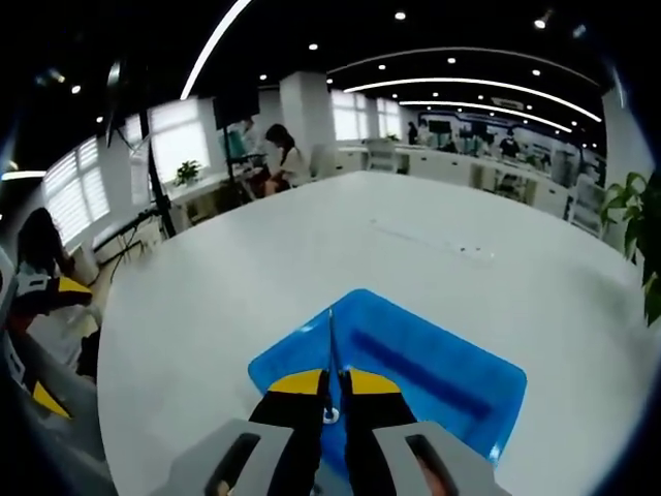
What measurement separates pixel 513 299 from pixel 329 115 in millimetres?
4650

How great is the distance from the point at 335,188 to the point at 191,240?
50.7 cm

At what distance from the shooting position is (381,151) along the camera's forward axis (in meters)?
2.573

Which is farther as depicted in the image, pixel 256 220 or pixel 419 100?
pixel 419 100

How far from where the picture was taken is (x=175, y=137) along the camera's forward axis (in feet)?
8.907

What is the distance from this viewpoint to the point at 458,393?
13.7cm

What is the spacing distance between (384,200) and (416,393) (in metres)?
0.518

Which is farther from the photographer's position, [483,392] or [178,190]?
[178,190]

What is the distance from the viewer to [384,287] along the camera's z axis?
0.275 meters

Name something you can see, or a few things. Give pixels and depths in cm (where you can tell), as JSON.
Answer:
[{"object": "tweezers", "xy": [331, 339]}, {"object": "blue container", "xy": [439, 377], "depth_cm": 15.2}, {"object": "white table", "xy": [259, 264], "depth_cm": 35.3}]

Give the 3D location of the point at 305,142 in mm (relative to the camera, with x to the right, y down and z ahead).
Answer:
(-523, -2289, 3600)

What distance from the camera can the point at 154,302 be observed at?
281 millimetres

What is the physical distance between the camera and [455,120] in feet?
12.248

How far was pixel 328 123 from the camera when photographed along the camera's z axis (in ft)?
12.360

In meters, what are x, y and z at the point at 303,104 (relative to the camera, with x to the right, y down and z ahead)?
(-0.549, -2.921, 3.188)

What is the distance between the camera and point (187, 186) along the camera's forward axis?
2.070 m

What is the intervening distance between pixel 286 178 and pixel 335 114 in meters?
3.696

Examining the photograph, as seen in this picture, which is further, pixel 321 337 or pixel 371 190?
pixel 371 190
